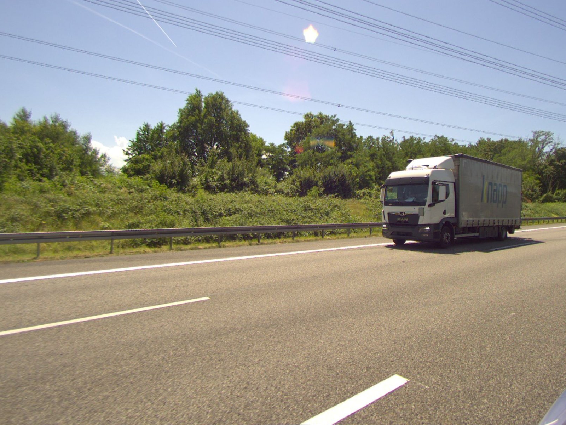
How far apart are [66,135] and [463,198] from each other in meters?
37.8

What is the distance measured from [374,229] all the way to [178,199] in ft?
41.9

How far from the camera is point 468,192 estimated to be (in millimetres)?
14270

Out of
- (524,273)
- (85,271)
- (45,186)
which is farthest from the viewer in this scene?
(45,186)

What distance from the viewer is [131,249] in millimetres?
12246

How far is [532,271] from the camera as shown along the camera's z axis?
8.12 metres

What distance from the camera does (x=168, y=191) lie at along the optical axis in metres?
21.7

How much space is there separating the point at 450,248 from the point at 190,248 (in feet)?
31.8

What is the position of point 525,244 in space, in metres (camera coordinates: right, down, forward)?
(10.15, 1.30, 14.26)

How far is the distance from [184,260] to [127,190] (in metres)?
8.94

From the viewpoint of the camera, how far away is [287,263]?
9325mm

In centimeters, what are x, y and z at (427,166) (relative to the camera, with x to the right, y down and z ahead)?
(583, -175, 1385)

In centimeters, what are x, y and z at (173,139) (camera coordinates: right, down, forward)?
(-1413, -906, 4603)

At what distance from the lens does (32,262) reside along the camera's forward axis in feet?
31.6

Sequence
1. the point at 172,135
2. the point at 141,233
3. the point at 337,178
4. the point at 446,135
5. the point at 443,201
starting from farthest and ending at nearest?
the point at 446,135
the point at 172,135
the point at 337,178
the point at 443,201
the point at 141,233

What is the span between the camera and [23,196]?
1547 cm

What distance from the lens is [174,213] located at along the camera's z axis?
16679 mm

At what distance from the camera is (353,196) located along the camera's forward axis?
3451 centimetres

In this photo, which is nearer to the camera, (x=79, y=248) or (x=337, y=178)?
(x=79, y=248)

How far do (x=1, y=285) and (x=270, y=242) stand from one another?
967 cm

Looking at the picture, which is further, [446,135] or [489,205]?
[446,135]

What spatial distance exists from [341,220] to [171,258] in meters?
14.4

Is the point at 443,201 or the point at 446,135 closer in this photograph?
the point at 443,201
